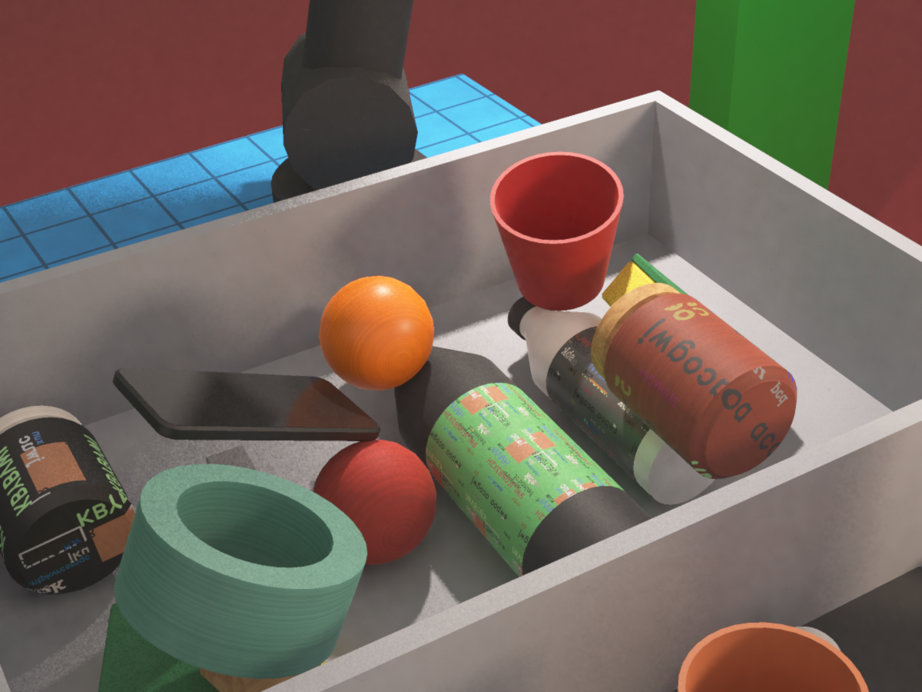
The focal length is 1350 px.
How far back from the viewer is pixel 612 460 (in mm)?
868

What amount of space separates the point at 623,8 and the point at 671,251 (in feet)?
7.477

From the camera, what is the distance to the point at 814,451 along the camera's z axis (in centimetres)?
68.9

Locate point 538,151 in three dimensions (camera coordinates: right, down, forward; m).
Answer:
(0.057, -0.143, 0.994)

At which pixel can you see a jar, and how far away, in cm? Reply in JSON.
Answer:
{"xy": [694, 380], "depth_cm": 72.4}

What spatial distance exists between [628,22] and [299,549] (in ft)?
8.721

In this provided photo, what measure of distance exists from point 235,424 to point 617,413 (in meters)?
0.241

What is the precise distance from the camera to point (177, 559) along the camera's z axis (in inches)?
23.18

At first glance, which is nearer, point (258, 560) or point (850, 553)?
point (258, 560)

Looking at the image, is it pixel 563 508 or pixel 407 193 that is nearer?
pixel 563 508

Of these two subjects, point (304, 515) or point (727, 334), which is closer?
point (304, 515)

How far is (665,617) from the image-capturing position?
2.223ft

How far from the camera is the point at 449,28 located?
314.9 cm

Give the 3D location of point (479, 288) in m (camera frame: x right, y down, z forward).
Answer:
(0.014, -0.044, 1.033)

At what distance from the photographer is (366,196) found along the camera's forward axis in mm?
937

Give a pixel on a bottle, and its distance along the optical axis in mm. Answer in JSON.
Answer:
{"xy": [508, 462], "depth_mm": 759}

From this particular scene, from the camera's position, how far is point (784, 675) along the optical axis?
613mm

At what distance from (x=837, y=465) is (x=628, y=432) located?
158 mm

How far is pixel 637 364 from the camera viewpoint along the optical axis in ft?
2.475
